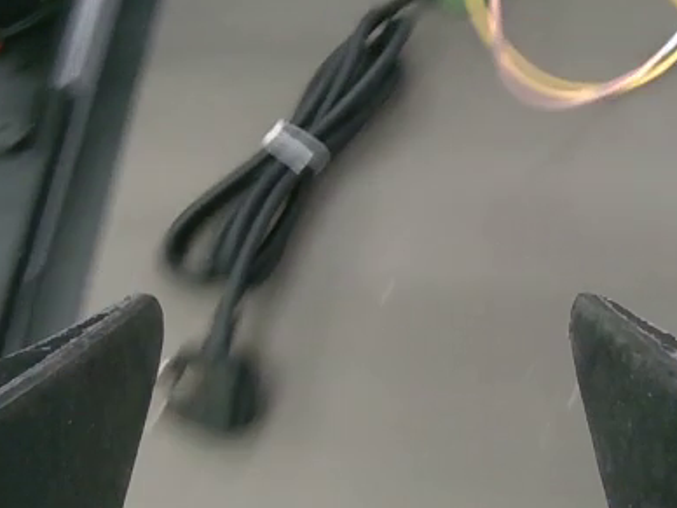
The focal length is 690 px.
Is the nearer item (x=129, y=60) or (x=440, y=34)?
(x=440, y=34)

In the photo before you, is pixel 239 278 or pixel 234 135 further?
pixel 234 135

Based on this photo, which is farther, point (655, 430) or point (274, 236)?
point (274, 236)

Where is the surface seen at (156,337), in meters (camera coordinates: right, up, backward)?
(-0.038, -0.018, -0.148)

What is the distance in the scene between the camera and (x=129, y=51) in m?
0.40

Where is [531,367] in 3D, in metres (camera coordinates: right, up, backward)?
(0.083, -0.049, -0.293)

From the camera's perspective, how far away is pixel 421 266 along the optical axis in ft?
1.04

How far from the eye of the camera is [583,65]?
35.0 centimetres

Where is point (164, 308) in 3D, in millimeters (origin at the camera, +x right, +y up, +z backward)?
(-80, -25, -325)

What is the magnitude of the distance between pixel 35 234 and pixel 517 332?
243 mm

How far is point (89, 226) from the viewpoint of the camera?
0.35m

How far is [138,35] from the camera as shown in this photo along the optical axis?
0.40m

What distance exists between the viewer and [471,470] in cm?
28.0

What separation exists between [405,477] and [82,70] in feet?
0.92

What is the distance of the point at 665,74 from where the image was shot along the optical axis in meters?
0.34

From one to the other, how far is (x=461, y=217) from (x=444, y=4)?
5.16 inches

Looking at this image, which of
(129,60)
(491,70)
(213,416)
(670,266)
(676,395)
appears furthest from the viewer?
(129,60)

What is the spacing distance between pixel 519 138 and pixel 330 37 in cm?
12.0

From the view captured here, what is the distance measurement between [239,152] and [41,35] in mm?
139

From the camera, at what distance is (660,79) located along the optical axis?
0.34m

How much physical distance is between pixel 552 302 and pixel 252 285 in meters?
0.14

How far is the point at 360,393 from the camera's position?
298mm

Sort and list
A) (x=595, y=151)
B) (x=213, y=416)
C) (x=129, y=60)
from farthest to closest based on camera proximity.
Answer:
(x=129, y=60) > (x=595, y=151) > (x=213, y=416)
